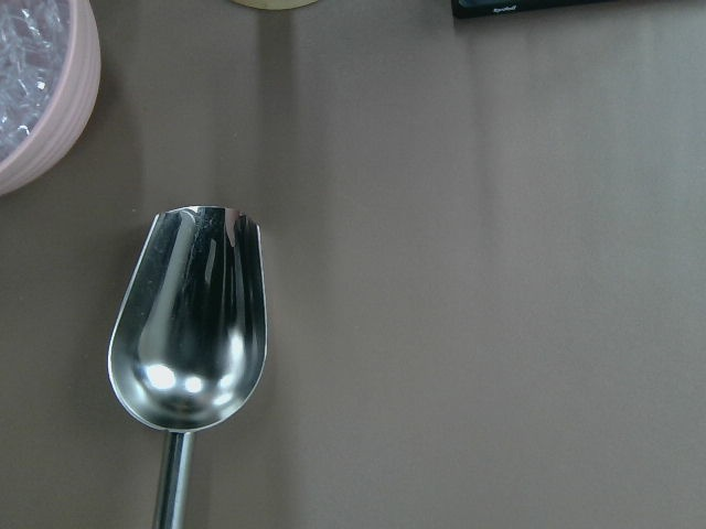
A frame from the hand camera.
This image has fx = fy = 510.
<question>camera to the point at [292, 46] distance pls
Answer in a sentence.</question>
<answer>The estimated depth of the point at [292, 46] from the camera is 366 millimeters.</answer>
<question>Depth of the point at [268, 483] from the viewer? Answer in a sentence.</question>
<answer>The point at [268, 483] has a depth from the camera of 359 millimeters.</answer>
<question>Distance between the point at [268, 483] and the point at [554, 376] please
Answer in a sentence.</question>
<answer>The point at [268, 483] and the point at [554, 376] sit about 216 millimeters from each other.</answer>
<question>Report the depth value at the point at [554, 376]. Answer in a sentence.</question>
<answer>The camera is separated from the point at [554, 376] by 364 millimeters.</answer>
